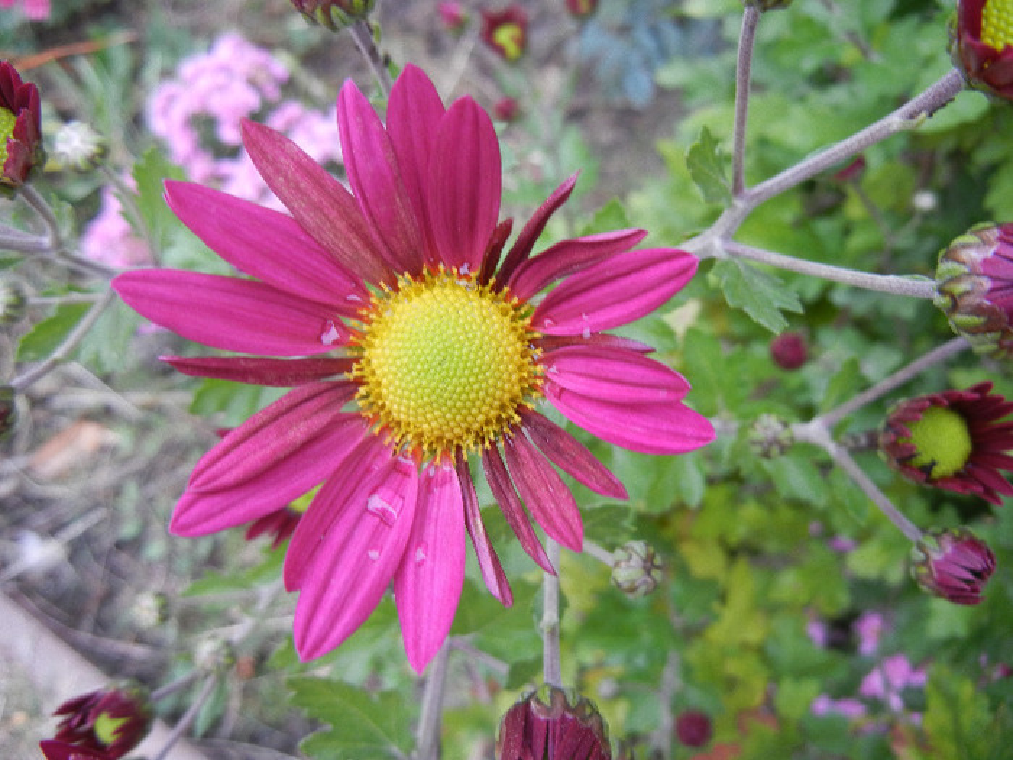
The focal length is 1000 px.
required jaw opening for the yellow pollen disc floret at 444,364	2 cm
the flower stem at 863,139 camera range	10 cm
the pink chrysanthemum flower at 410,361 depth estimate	11 cm
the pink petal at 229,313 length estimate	2 cm
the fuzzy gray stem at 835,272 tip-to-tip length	2 cm
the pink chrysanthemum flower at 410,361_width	6 cm
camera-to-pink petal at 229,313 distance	10 cm
